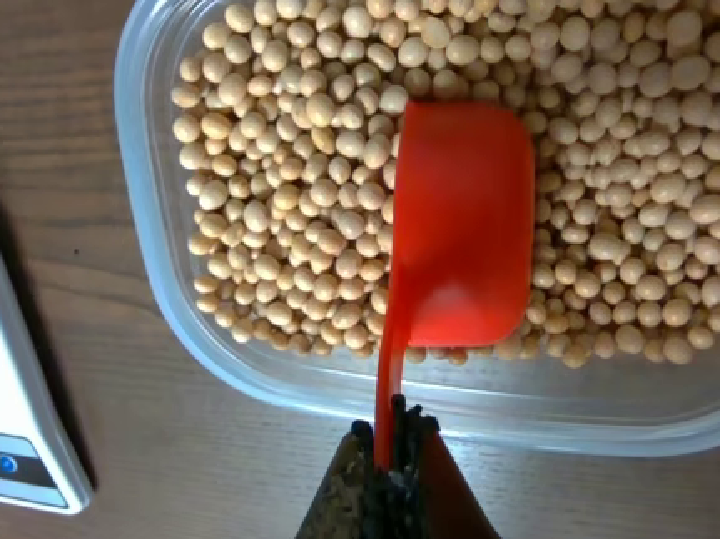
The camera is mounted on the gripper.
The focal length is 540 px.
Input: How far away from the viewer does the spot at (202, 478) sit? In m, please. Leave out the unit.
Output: 0.281
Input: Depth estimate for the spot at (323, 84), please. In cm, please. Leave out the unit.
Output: 13.1
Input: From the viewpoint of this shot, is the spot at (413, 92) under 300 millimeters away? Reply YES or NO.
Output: YES.
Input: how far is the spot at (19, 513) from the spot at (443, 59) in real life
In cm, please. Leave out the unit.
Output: 37.9
